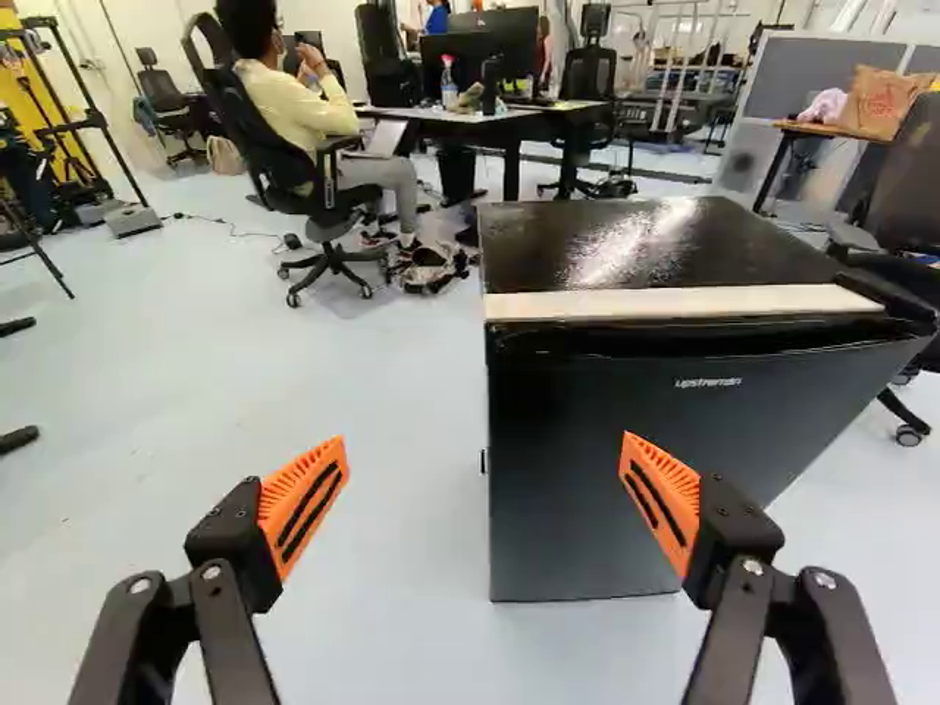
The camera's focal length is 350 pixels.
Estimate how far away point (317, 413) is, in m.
1.320
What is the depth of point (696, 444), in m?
0.445
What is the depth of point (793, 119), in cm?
238.4
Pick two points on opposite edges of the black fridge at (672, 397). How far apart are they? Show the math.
Real span ≈ 45.4 cm
Edges: (488, 403), (878, 391)
Span in pixels = √((878 − 488)² + (403 − 391)²) = 390 px
